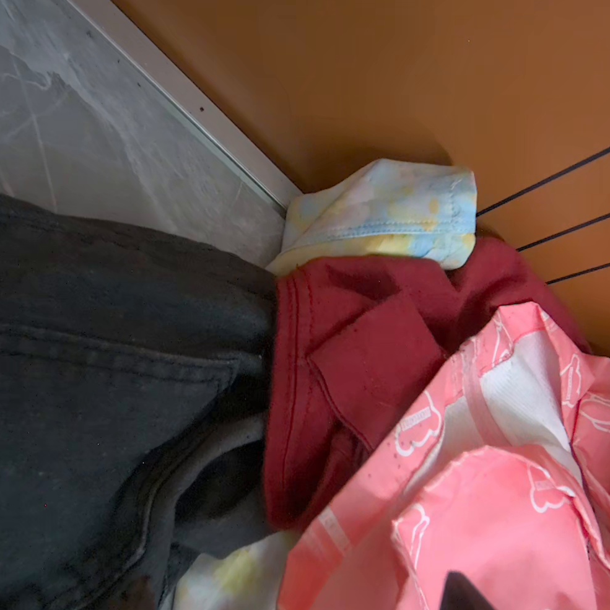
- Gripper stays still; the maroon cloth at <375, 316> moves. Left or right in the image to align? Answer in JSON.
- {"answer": "left"}
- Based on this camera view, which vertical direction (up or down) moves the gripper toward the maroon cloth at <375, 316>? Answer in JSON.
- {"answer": "up"}
